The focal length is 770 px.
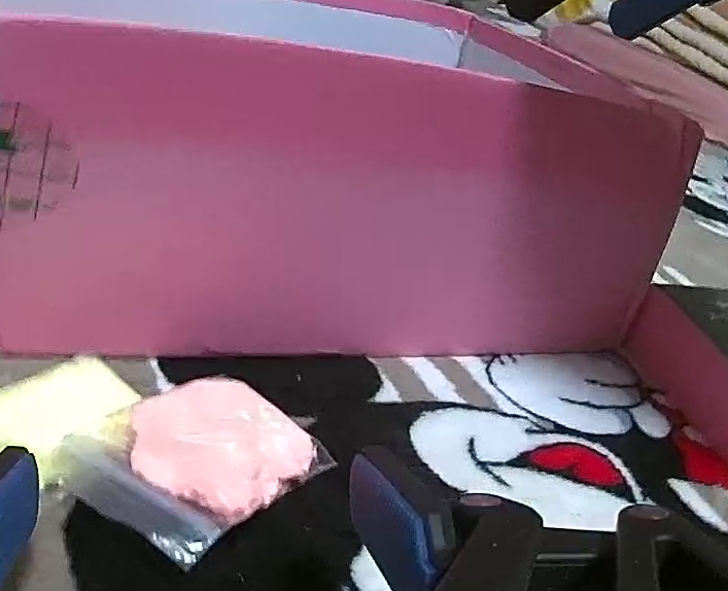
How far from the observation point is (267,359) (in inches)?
10.44

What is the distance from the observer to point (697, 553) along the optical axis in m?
0.090

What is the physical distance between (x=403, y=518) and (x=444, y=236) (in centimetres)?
16.8

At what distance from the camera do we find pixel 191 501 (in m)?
0.176

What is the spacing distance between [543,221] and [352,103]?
0.095m

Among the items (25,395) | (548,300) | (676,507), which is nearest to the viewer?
(25,395)

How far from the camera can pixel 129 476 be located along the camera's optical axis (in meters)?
0.174

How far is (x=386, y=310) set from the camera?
0.914ft

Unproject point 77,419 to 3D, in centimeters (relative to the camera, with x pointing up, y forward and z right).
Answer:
(-3.4, 19.6, -7.6)

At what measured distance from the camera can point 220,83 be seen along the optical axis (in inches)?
8.28

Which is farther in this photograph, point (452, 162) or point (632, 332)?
point (632, 332)

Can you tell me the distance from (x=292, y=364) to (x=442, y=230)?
2.76 inches

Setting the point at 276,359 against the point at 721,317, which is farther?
the point at 721,317

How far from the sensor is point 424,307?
0.285 meters

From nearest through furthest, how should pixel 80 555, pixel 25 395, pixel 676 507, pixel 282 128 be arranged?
pixel 80 555 < pixel 25 395 < pixel 282 128 < pixel 676 507

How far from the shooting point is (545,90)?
0.842 feet

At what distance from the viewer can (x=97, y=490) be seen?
0.574 feet

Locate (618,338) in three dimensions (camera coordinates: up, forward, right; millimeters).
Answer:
(-20, 343, 119)

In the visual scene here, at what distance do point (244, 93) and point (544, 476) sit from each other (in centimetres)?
15.6

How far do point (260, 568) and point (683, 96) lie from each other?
3.557 feet

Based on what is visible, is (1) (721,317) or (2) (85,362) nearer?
(2) (85,362)

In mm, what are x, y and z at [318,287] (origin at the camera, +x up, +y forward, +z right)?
(3, 261, -15)

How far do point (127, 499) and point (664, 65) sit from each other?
1.168 meters
